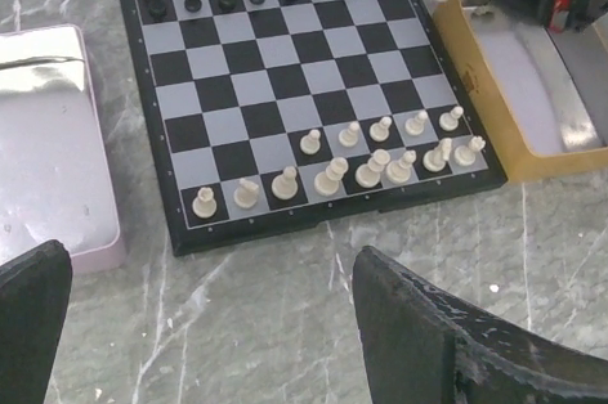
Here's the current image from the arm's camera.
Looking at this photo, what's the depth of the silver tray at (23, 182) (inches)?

17.1

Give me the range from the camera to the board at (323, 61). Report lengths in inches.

19.3

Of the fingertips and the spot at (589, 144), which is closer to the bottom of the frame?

the fingertips

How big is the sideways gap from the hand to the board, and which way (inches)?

right 3.3

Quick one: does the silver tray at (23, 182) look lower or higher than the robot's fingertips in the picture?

higher

